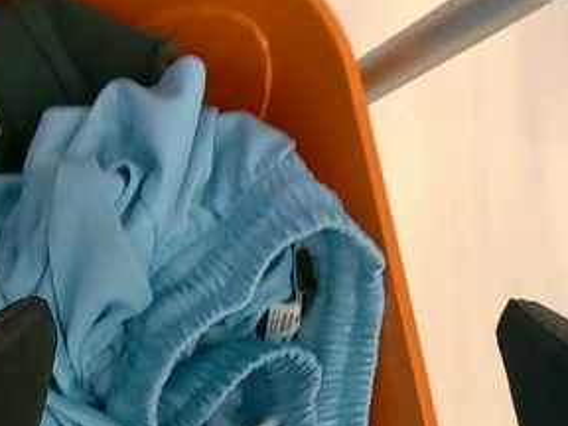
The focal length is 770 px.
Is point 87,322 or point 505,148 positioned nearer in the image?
point 87,322

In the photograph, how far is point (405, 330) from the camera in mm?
339

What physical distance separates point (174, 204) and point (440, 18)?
5.71 inches

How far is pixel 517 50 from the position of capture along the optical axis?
26.72 inches

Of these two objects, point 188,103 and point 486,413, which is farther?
point 486,413

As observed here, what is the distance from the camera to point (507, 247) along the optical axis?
0.61m

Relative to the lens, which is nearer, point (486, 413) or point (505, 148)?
point (486, 413)

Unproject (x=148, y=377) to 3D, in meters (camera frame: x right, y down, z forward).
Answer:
(-0.055, 0.067, 0.312)

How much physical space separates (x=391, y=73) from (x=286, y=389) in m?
0.16

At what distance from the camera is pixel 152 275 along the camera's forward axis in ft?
1.04

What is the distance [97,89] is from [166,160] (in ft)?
0.23

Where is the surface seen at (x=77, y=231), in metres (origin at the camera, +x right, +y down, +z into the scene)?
(-0.074, 0.007, 0.278)

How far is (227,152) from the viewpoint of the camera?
0.35 m

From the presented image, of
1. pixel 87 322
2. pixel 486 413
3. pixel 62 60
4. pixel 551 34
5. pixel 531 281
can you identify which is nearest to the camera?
pixel 87 322

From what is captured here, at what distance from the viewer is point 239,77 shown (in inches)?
16.22

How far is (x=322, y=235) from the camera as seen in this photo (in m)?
0.34

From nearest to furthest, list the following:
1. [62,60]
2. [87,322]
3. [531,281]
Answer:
[87,322] < [62,60] < [531,281]

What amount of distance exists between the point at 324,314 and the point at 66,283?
0.13 metres

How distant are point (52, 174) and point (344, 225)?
0.12 m

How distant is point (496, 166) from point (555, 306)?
4.86 inches

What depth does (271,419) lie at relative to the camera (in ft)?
1.09

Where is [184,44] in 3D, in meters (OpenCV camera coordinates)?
(-0.052, -0.089, 0.406)

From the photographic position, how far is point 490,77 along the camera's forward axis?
25.66 inches
